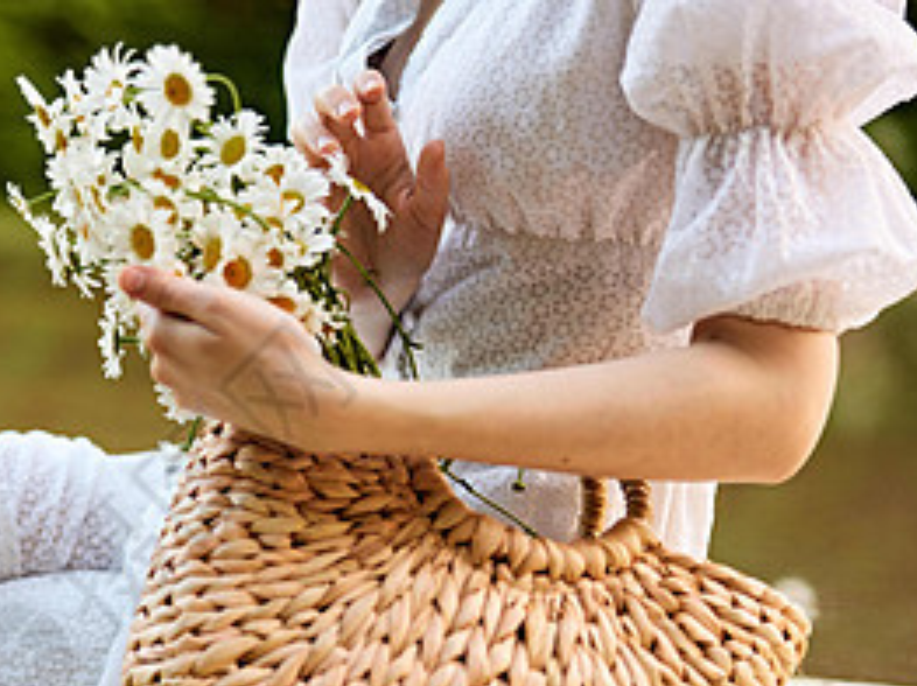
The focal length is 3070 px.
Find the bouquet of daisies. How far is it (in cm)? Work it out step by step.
Location: (183, 197)
Endpoints: (19, 85), (376, 365)
Span in the image = √((376 - 19)² + (365 - 85)²) = 454 px
Physical span ≈ 25.8 cm
Depth = focal length × physical span / span in the image = 3070 × 25.8 / 454 = 174.5 cm
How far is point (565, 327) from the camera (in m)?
1.948
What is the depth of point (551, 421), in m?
1.743
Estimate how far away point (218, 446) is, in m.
1.817
